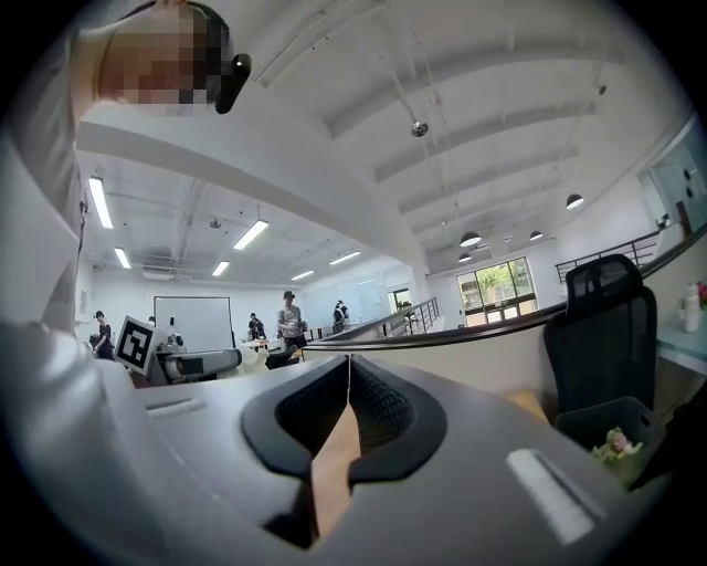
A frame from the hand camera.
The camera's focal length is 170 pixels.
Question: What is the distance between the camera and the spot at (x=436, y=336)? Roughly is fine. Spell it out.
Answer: Sixty-nine centimetres

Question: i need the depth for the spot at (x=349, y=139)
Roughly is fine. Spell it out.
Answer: Two hundred twenty-six centimetres

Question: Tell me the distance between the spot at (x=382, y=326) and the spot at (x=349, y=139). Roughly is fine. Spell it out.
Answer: Two hundred ninety-six centimetres

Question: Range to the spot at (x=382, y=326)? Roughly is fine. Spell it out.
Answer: Two hundred twenty-four centimetres

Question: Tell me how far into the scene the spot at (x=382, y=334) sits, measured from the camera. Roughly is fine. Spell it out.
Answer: Two hundred twenty-one centimetres

